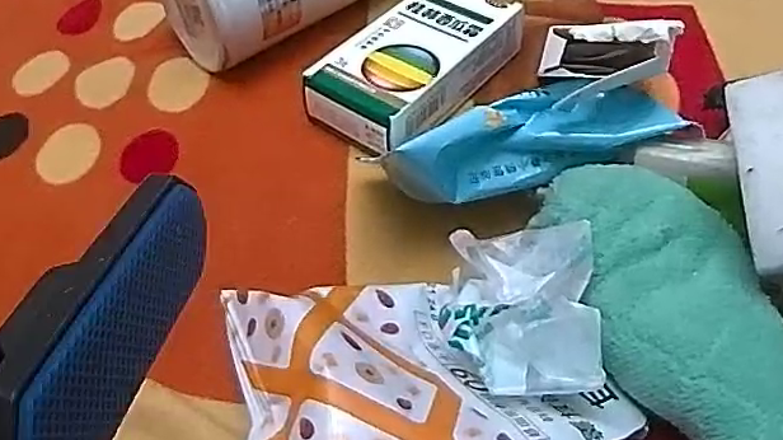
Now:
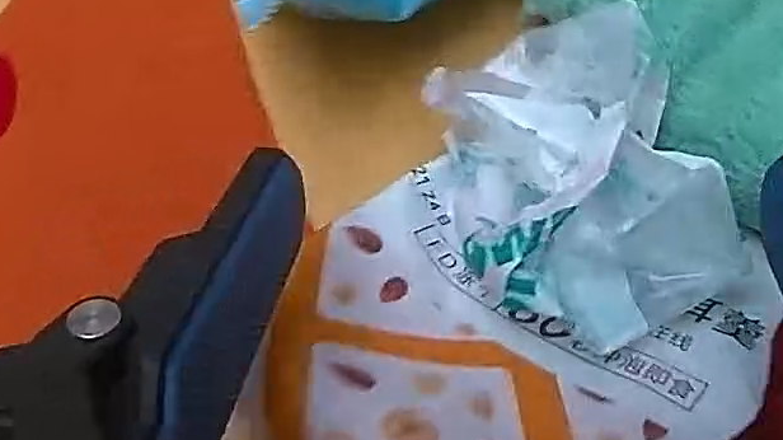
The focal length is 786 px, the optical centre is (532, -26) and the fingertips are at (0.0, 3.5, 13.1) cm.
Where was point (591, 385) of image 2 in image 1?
[480, 410]
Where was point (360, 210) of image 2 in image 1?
[387, 286]
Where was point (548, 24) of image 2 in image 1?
[538, 229]
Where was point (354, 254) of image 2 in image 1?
[375, 302]
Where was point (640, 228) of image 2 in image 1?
[536, 331]
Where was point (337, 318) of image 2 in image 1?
[352, 323]
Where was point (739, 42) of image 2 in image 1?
[643, 265]
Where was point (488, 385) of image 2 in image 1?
[422, 386]
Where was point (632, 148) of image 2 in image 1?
[555, 297]
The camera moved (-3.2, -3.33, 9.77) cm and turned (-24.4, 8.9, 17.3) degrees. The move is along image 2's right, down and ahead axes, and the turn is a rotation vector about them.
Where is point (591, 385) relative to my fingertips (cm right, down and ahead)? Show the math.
In image 1: (480, 410)
Lens distortion: too large to triangulate
Depth ≈ 11.5 cm
Right of the camera ≈ 1.0 cm
Down from the camera ≈ 6.7 cm
From the fingertips = (right, down, depth) − fingertips = (1.0, 6.7, 11.5) − (0.0, 3.5, 13.1) = (1.0, 3.2, -1.6) cm
Between the fingers? no
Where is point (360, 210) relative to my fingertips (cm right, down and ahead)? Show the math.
In image 1: (387, 286)
Lens distortion: too large to triangulate
Depth ≈ 14.1 cm
Right of the camera ≈ -3.2 cm
Down from the camera ≈ 4.5 cm
From the fingertips = (right, down, depth) − fingertips = (-3.2, 4.5, 14.1) − (0.0, 3.5, 13.1) = (-3.2, 1.0, 1.0) cm
Between the fingers? maybe
